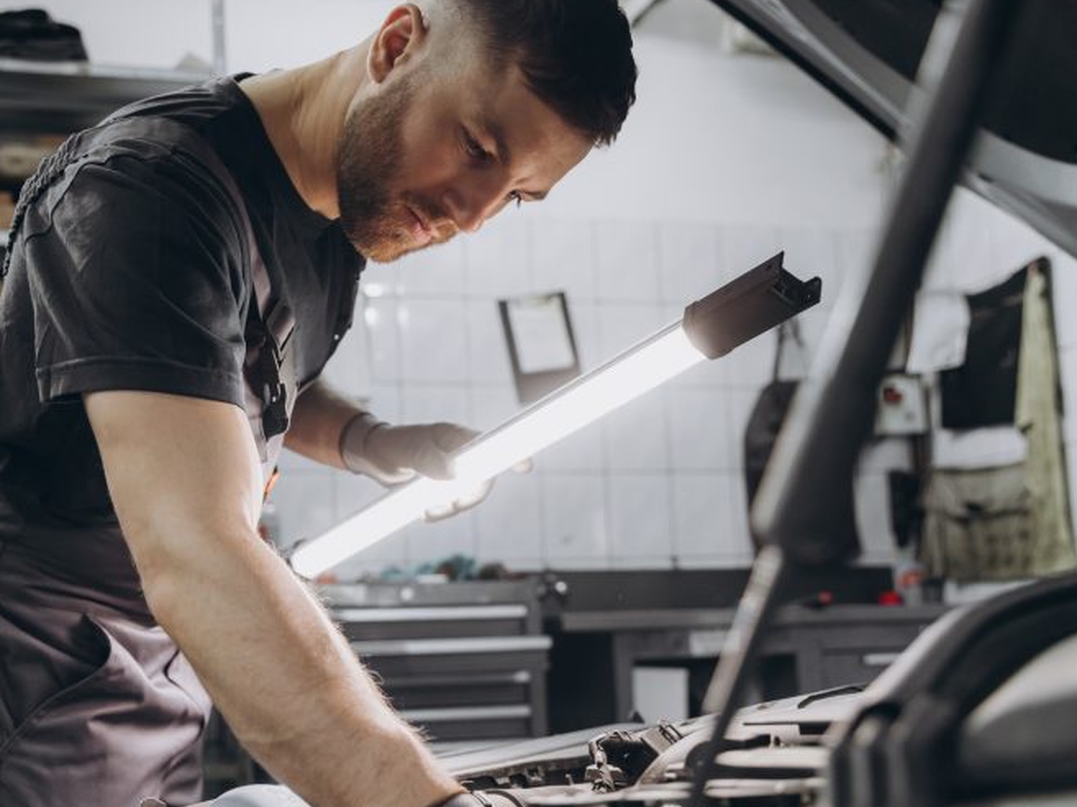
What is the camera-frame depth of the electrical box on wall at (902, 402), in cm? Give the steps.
Edges: (902, 373), (902, 437)
Actual span parallel to the image plane ≈ 22.5 cm
Span in pixels = 437 − 373 = 64 px
Focal length ≈ 1240 px
Depth = focal length × actual span ÷ span in pixels = 1240 × 22.5 ÷ 64 = 435.9 cm
